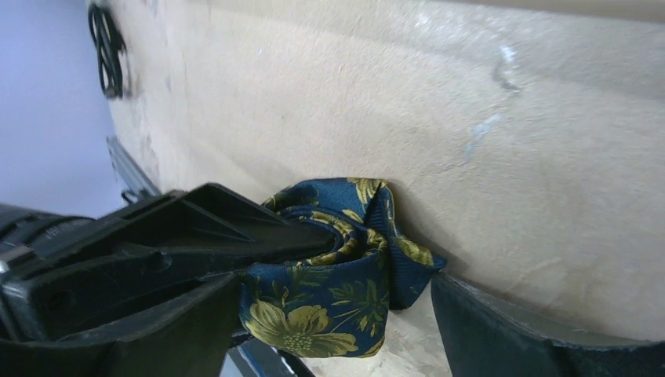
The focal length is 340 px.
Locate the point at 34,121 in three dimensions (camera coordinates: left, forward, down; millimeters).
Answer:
(524, 578, -123)

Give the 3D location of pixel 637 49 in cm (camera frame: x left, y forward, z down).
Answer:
(-7.8, 8.7, -3.7)

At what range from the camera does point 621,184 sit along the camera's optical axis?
97mm

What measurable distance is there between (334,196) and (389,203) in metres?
0.035

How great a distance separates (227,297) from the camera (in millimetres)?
126

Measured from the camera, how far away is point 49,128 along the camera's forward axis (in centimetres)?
59.5

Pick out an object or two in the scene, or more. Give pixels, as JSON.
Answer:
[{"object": "rolled tie", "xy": [337, 294]}]

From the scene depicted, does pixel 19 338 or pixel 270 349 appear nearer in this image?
pixel 19 338

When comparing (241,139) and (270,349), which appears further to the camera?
(270,349)

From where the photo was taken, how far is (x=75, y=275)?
4.68 inches

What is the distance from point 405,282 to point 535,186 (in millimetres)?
71

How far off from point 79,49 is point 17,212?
52.9 cm

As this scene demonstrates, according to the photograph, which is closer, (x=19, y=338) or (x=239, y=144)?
(x=19, y=338)

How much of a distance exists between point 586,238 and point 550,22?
0.067m

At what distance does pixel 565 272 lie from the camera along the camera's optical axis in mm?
115

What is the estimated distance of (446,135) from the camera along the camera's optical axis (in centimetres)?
13.5

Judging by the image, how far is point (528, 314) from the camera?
120 mm

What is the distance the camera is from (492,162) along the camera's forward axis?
124 millimetres
